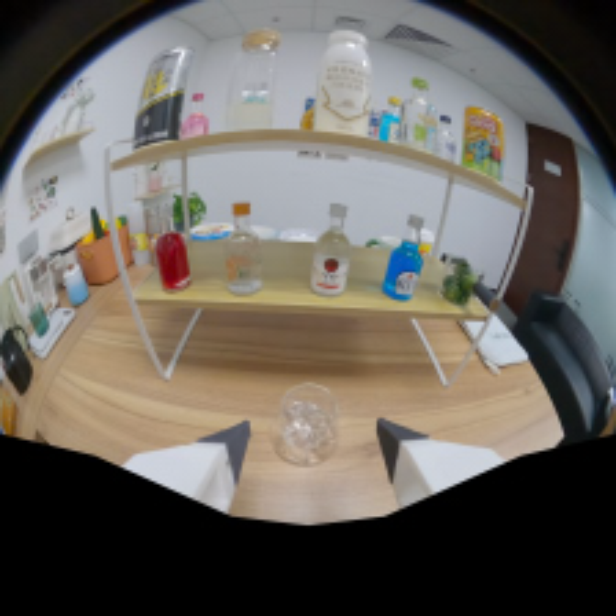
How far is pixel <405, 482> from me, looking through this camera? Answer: About 75 millimetres
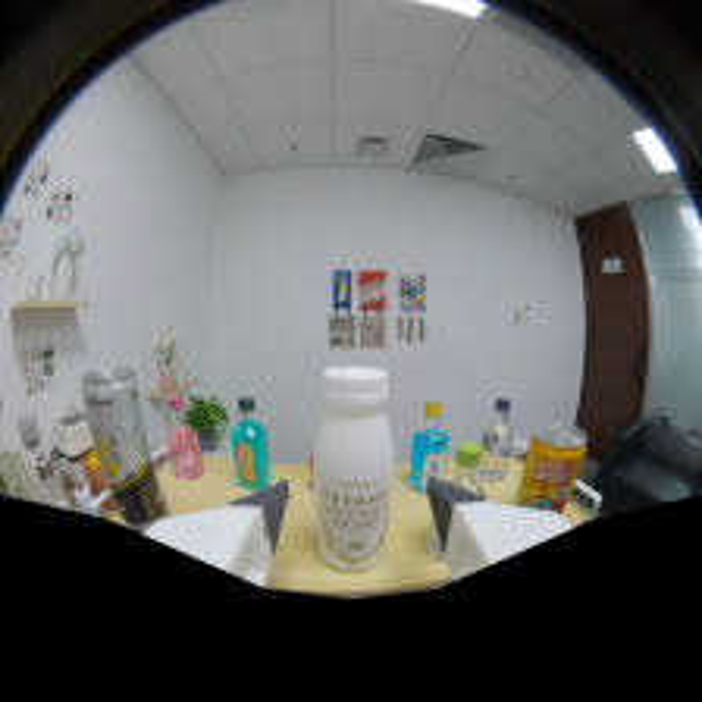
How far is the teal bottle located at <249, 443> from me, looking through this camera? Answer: About 254 millimetres
